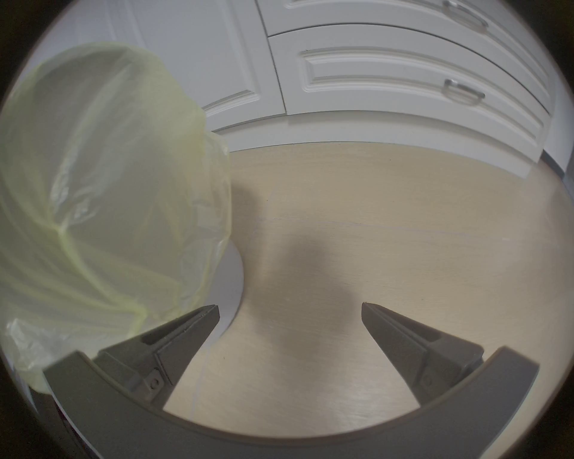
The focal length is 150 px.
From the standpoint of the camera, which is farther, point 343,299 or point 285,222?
point 285,222

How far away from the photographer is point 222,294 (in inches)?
7.25

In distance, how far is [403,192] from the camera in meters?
0.217

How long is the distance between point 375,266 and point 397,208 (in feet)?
0.345

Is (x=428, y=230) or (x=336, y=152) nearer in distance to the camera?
(x=428, y=230)

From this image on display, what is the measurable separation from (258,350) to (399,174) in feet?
1.149

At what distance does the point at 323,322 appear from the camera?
0.144 m

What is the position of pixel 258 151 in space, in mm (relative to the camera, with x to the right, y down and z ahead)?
(-81, -222, 409)

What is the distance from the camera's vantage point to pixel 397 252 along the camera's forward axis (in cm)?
16.7

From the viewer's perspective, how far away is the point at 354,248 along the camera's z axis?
0.607ft

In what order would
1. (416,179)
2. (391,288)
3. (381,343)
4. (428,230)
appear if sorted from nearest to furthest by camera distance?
(381,343)
(391,288)
(428,230)
(416,179)

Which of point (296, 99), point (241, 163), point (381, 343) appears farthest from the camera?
point (241, 163)

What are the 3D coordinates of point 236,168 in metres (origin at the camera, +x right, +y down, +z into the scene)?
(-0.134, -0.160, 0.379)

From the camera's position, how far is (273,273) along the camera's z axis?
0.627ft

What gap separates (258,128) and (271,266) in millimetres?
369

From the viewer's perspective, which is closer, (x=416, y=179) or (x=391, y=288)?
(x=391, y=288)

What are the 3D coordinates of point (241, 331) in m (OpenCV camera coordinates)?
(-0.053, 0.118, 0.155)

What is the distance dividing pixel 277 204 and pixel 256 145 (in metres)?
0.265

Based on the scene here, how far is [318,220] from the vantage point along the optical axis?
225 millimetres

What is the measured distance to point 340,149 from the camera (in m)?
0.328

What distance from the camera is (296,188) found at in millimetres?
277

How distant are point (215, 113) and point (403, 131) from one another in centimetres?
48.0

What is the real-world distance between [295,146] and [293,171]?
0.116 metres
